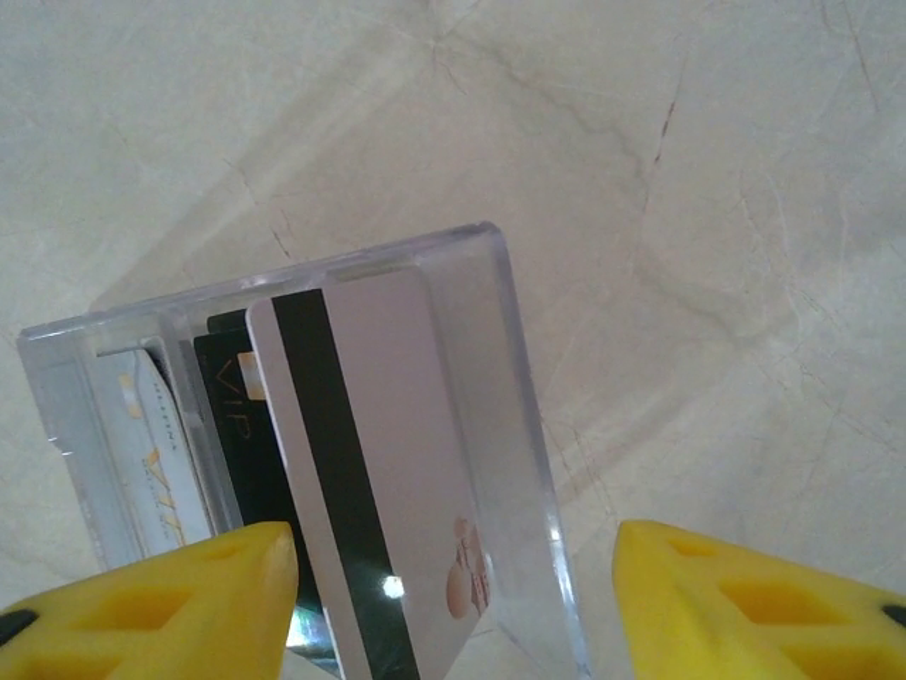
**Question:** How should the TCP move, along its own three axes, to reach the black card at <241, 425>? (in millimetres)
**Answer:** Left 44mm, up 6mm, forward 28mm

